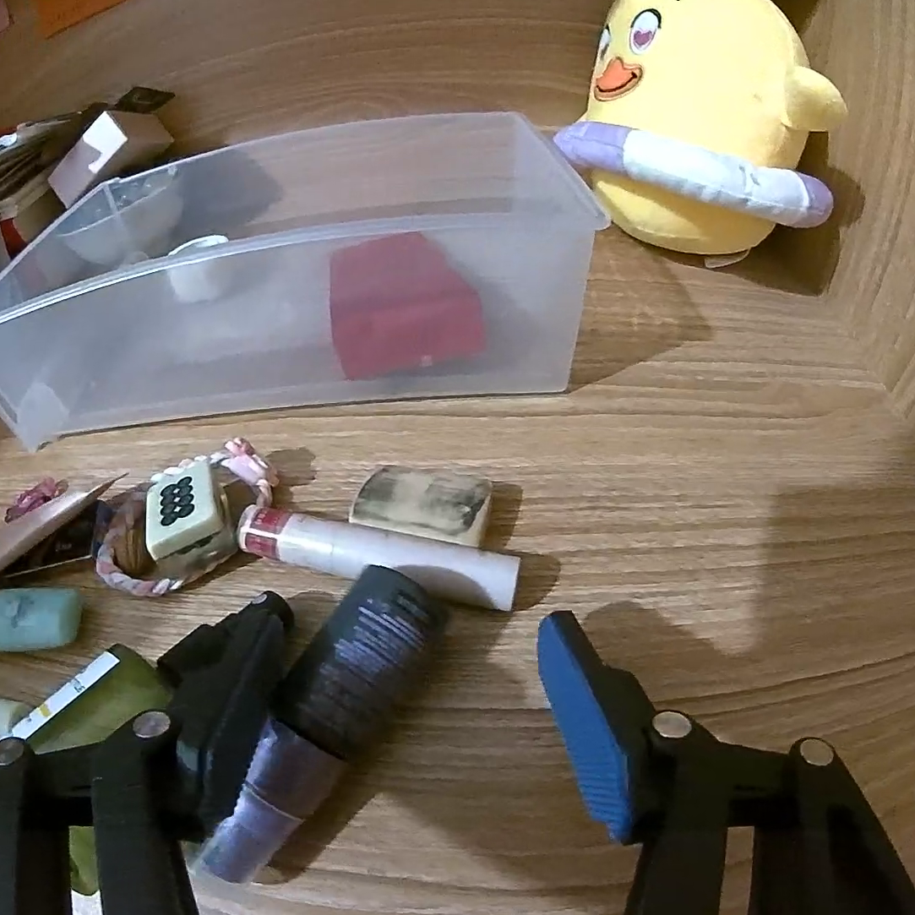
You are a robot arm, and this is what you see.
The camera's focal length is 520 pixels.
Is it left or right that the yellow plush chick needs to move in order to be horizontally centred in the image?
Left.
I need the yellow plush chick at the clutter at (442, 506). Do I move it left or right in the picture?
Left.
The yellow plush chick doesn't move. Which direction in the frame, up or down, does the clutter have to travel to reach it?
Up.
